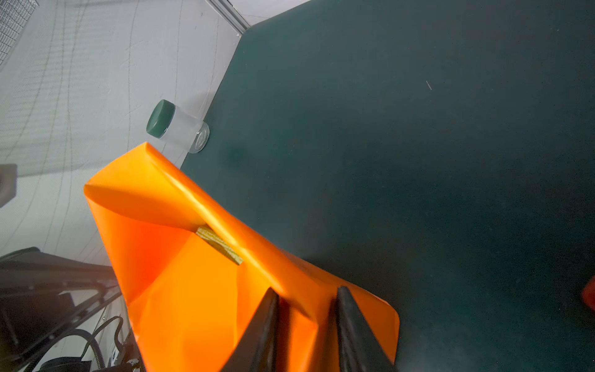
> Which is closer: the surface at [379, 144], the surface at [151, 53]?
surface at [379, 144]
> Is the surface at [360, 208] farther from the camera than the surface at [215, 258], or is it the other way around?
surface at [360, 208]
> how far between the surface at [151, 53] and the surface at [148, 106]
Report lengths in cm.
12.2
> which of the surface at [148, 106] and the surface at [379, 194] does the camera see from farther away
surface at [148, 106]
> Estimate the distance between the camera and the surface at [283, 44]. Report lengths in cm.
46.1
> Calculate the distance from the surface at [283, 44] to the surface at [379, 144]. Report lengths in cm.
35.6
